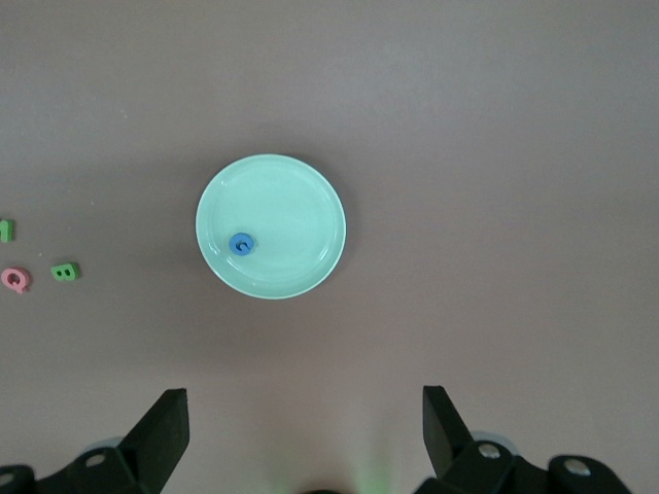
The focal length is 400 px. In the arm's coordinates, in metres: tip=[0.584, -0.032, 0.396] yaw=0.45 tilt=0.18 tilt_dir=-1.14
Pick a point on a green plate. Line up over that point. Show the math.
Green plate: pixel (289, 206)
Where the gripper would land: (321, 207)
Gap right in the picture ≈ -0.043 m
Gap up in the picture ≈ 0.002 m
Picture right, in the arm's axes = (cos(yaw), sin(yaw)) = (cos(0.45), sin(0.45)) = (0.900, 0.435)
Picture up, in the arm's axes = (-sin(yaw), cos(yaw)) = (-0.435, 0.900)
Move = gap right × picture right + gap up × picture up = -0.043 × (0.900, 0.435) + 0.002 × (-0.435, 0.900) = (-0.040, -0.017) m
Target = tip + move = (0.584, -0.032) + (-0.040, -0.017) = (0.544, -0.049) m
Distance to move = √((-0.040)² + (-0.017)²) = 0.043 m
Already lined up (within 0.02 m)? 0.043 ≥ 0.02, so no
